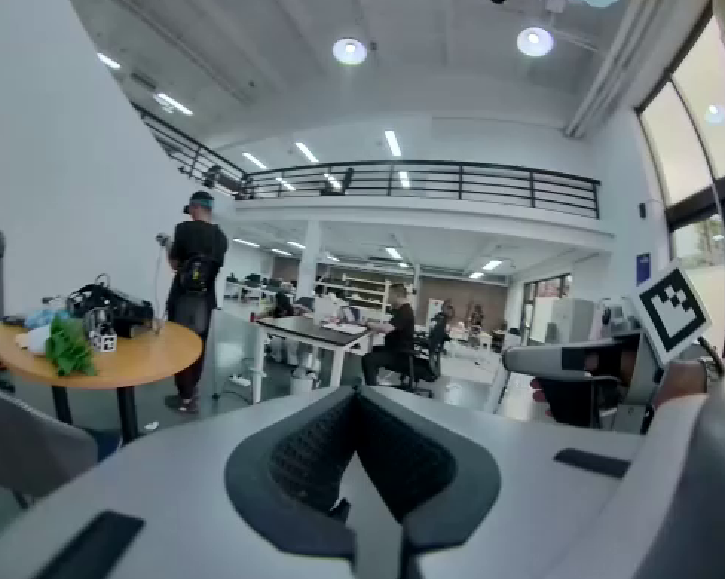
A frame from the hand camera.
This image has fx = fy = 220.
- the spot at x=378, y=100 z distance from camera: 433.1 cm.
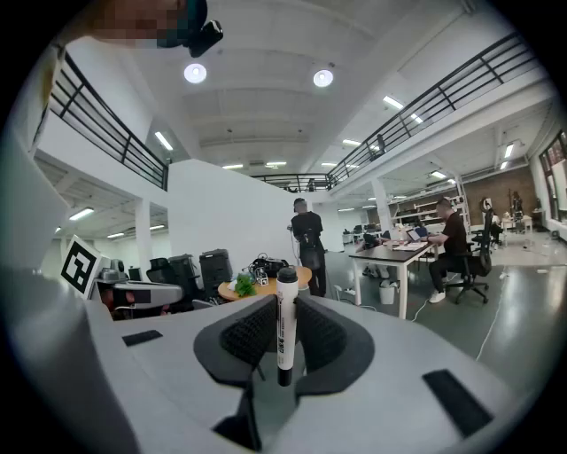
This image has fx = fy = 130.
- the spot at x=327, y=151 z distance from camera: 651.1 cm.
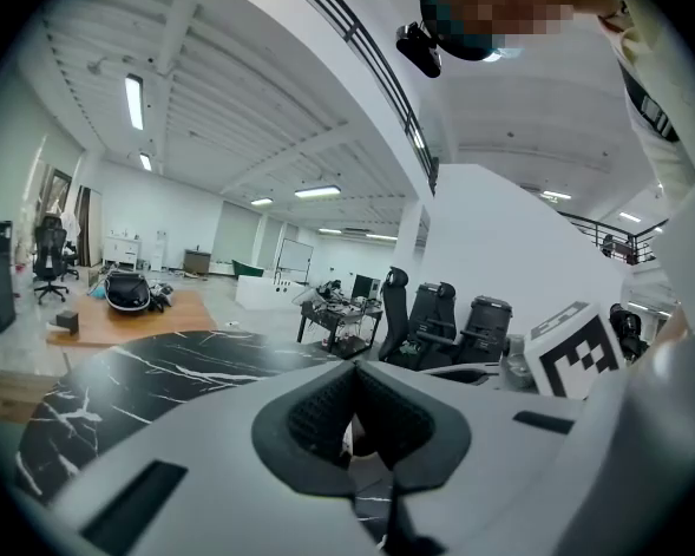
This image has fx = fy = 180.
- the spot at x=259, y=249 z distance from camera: 580.2 cm.
